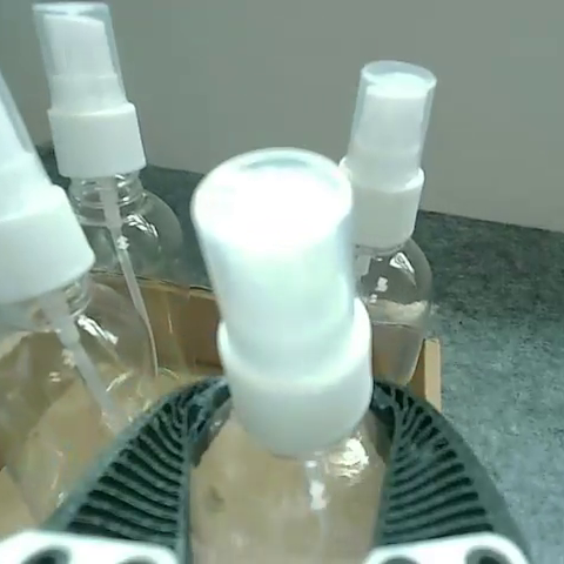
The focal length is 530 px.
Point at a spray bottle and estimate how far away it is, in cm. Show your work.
Pixel: (132, 229)
Opposite edges: (62, 176), (142, 149)
Size in pixels = √((142 − 62)² + (176 − 149)²) = 84 px
Actual size ≈ 2.3 cm
Depth = focal length × actual size ÷ size in pixels = 530 × 2.3 ÷ 84 = 14.5 cm
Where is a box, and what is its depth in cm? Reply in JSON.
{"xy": [183, 316], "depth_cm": 22.0}
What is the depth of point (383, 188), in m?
0.129
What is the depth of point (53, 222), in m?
0.105
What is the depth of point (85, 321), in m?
0.121
